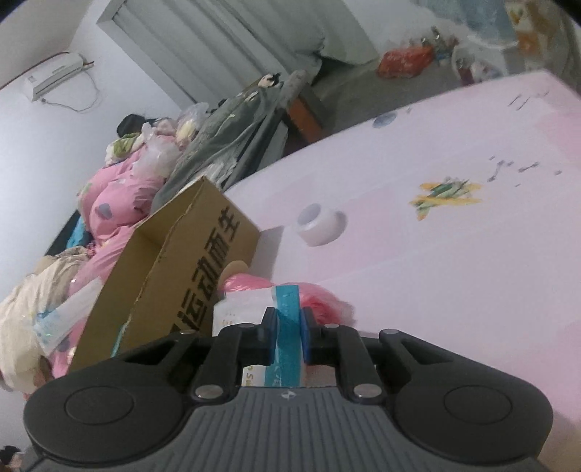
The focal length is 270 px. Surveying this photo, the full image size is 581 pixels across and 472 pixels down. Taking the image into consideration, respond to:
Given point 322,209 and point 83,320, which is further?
point 83,320

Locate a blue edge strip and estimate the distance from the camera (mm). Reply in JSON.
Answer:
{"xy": [287, 338], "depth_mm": 127}

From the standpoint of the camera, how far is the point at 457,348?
0.139 meters

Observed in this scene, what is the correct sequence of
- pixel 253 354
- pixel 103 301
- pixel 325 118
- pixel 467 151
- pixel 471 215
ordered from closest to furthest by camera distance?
1. pixel 253 354
2. pixel 471 215
3. pixel 467 151
4. pixel 103 301
5. pixel 325 118

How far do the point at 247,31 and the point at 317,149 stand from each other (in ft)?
8.451

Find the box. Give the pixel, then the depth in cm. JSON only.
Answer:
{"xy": [189, 254], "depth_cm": 25.9}

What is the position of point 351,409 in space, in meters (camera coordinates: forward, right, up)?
(0.053, 0.014, -0.037)

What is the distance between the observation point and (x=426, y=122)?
28.9 cm

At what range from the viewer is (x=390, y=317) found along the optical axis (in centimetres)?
18.4

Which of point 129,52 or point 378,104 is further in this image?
point 129,52

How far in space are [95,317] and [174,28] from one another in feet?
10.072

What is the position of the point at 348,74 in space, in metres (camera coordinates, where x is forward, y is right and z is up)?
(2.155, 0.562, 1.660)

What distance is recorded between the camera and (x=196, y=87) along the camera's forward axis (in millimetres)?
2526

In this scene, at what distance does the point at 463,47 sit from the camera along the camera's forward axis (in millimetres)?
965

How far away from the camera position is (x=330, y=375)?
17.8 centimetres

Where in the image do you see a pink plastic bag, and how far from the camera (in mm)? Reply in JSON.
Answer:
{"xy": [323, 301], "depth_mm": 191}

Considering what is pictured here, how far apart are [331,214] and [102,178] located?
0.966 meters

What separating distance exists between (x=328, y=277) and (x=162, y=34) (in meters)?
3.234

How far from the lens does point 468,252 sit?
0.170 meters

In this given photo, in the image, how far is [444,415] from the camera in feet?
0.148
